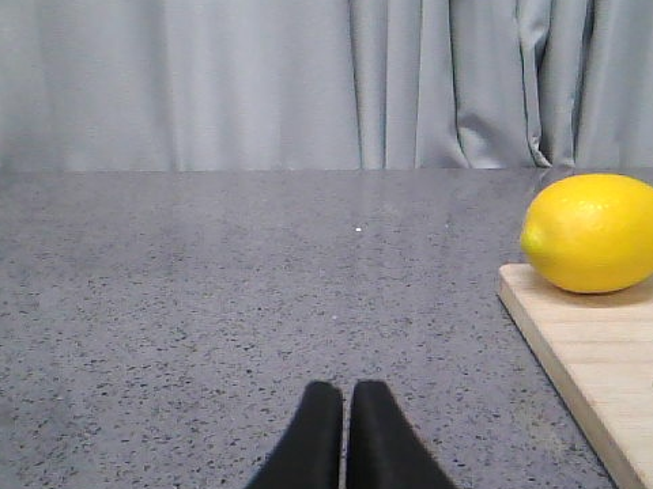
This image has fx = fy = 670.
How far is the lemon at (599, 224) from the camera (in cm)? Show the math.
Real size ≈ 6.5 cm
Endpoints: (599, 174), (599, 294)
Size in the image = 294 − 174 = 120 px
Distance = focal length × real size / size in the image = 670 × 6.5 / 120 = 36.3 cm
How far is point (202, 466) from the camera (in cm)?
26.5
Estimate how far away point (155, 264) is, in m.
0.47
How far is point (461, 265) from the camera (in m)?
0.47
